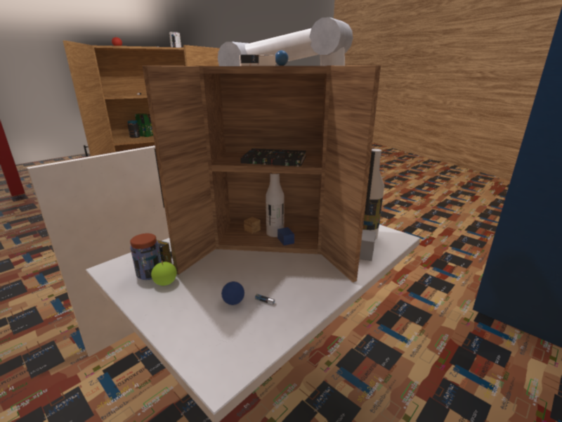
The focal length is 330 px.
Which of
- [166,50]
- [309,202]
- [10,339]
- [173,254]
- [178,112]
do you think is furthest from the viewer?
[166,50]

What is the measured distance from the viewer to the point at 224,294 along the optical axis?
2.564 ft

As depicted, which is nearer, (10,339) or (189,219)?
(189,219)

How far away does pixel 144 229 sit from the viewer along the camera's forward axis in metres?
1.426

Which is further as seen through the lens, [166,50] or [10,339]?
[166,50]

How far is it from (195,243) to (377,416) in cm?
89.4

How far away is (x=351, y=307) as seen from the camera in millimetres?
1688

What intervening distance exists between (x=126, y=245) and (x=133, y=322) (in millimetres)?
717

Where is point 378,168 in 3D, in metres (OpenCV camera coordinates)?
(0.307, -0.134, 1.029)

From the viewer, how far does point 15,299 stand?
1748 millimetres

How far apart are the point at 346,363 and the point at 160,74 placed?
1265 millimetres

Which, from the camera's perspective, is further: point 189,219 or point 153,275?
point 189,219

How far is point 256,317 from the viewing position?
2.512 feet

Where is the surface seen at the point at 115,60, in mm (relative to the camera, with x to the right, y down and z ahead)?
(-1212, -1099, 2388)

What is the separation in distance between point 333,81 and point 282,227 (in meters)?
0.487

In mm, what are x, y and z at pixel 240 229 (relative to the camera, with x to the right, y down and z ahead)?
(-142, 65, 1143)

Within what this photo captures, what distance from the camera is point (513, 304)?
1.524m

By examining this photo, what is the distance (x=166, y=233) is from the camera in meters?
1.513

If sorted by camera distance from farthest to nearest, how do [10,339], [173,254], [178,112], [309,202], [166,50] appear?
1. [166,50]
2. [10,339]
3. [309,202]
4. [173,254]
5. [178,112]

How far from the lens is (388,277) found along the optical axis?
193.1 centimetres

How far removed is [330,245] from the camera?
37.69 inches

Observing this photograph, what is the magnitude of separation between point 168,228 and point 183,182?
129mm

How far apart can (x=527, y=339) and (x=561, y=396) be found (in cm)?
29.0
